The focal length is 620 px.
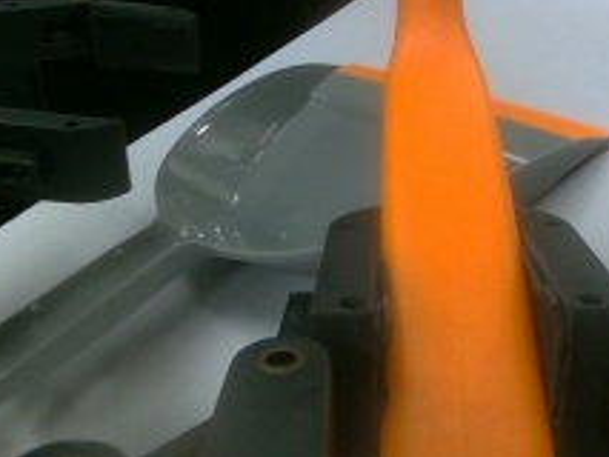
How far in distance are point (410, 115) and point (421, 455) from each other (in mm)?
51

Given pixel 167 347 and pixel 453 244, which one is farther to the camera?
pixel 167 347

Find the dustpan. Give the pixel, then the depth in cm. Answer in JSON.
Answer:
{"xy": [270, 167], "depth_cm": 31.5}

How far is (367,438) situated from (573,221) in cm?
16.1

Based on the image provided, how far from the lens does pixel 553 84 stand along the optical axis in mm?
277

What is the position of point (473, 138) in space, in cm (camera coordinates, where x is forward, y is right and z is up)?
(9.4, 2.6, 1.4)

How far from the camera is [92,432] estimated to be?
0.232 m

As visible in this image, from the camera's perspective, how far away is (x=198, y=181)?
0.284 metres

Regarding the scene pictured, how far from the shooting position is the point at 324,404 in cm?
6.3

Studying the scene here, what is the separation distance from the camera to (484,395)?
7.4cm

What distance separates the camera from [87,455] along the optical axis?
6.3 centimetres

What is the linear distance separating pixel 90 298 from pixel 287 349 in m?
0.177

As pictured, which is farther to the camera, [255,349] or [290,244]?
[290,244]

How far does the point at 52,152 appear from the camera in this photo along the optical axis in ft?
0.543

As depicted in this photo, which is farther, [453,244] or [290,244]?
[290,244]

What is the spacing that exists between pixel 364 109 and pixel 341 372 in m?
0.256

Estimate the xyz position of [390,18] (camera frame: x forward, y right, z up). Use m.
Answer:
(0.406, 0.058, 0.140)

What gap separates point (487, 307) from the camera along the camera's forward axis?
0.081 metres
